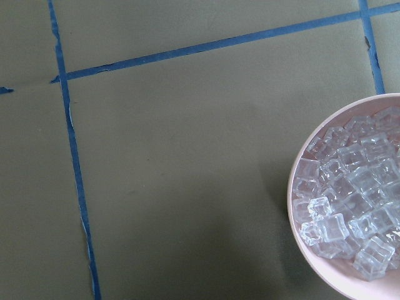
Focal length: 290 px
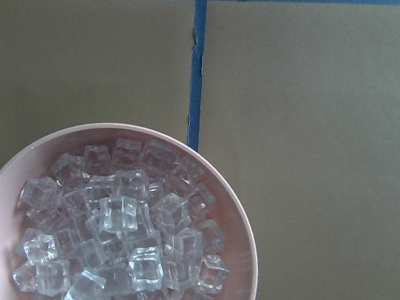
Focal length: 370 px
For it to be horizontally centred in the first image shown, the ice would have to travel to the left.
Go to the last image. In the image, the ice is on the left.
